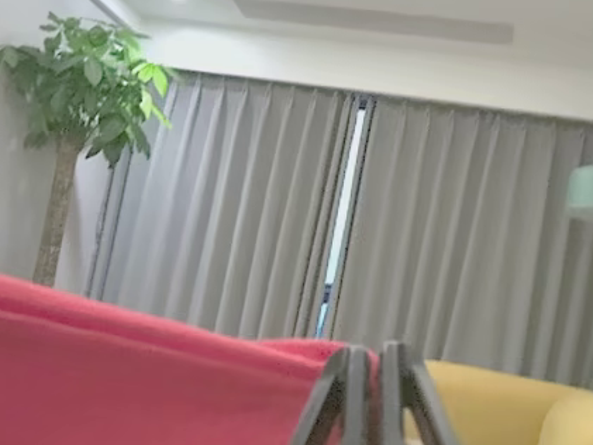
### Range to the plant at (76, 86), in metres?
about 3.312 metres

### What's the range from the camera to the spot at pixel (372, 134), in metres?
about 3.839 metres

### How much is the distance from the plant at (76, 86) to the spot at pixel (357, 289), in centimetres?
about 165.2 centimetres

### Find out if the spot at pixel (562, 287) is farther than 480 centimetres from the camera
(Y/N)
N

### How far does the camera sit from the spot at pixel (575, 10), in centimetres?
about 304.6 centimetres

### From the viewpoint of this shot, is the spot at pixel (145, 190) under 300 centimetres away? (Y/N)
N

